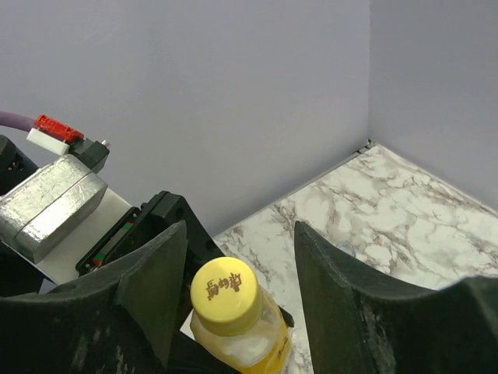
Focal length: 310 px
Input: Is the bottle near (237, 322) more than 32 millimeters from the gripper's fingertips in a straight line? Return JSON.
Output: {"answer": true}
Input: As the camera sees it, how much left or right, up or down, and forward or back does the yellow cap near (226, 292) need to travel to get to the bottle near (237, 322)? Report lengths in millimetres. Use signs: + is right and down and forward. Return JSON.
Output: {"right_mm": 5, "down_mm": 12, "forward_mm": -1}
